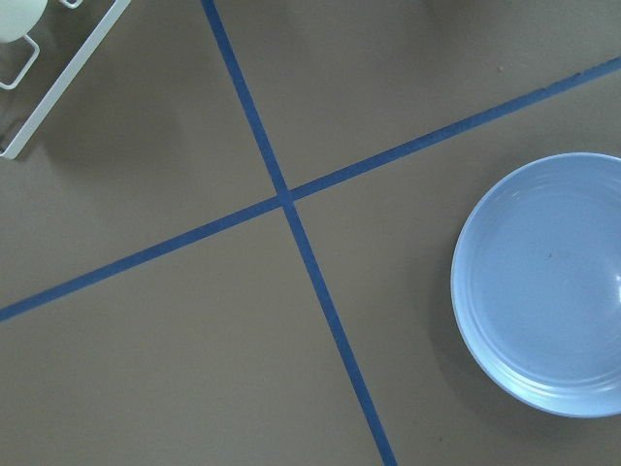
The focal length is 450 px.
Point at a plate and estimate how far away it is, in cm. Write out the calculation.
Pixel: (536, 274)
Edges: (536, 161), (536, 407)
Apparent span = 407 - 161 = 246 px
Real span ≈ 19.1 cm
Depth = focal length × real span / apparent span = 450 × 19.1 / 246 = 34.9 cm
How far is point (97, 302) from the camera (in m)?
0.381
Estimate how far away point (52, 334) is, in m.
0.381
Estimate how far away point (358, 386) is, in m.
0.372
